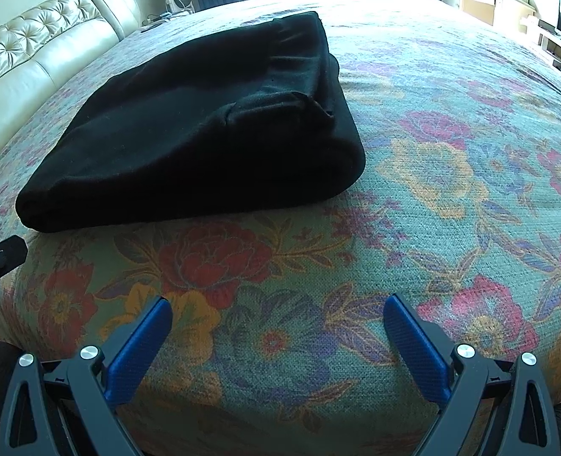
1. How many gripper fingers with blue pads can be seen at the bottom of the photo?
Two fingers
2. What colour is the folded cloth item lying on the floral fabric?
The folded cloth item is black.
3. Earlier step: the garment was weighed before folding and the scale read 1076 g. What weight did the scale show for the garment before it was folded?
The scale showed 1076 g.
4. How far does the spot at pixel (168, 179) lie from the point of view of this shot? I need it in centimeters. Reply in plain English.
From the lens, the spot at pixel (168, 179) is about 13.5 centimeters away.
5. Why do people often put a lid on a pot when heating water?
A lid traps heat and steam, so the water boils sooner.
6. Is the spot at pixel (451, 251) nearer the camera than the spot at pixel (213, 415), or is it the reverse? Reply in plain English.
Depth-wise, of the spot at pixel (451, 251) and the spot at pixel (213, 415), the nearer is the spot at pixel (213, 415).
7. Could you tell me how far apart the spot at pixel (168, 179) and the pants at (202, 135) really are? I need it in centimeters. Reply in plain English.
The estimated distance from the pants at (202, 135) to the spot at pixel (168, 179) is 3.2 centimeters.
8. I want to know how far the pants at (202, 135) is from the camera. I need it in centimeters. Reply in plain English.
The estimated depth of the pants at (202, 135) from the camera is 12.7 centimeters.
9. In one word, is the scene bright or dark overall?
Bright
